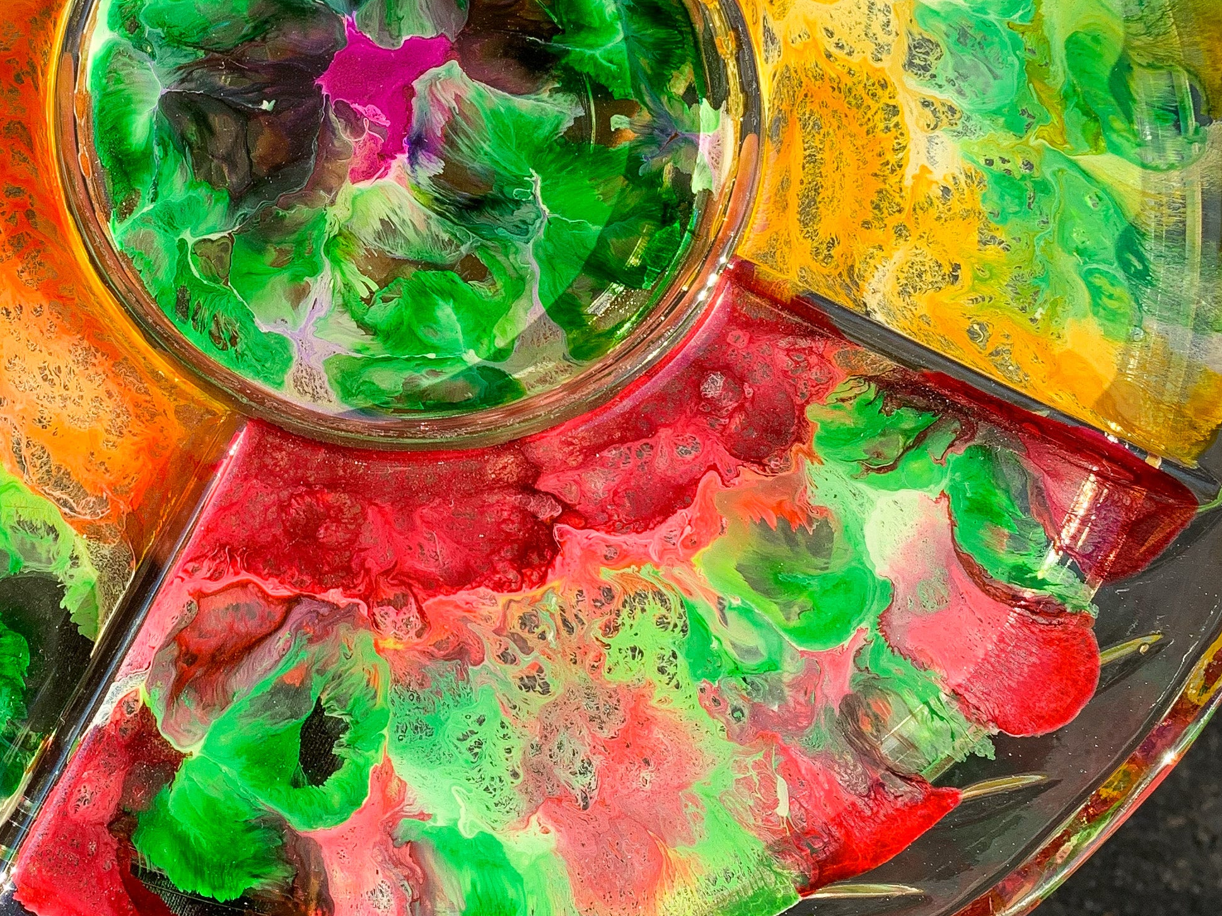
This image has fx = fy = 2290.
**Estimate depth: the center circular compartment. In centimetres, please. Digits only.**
40.2

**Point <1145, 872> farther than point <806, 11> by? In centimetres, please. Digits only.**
18.2

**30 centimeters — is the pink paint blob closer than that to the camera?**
no

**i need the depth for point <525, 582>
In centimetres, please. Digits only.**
40.1

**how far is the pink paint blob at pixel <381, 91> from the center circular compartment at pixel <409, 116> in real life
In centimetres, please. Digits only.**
0.7

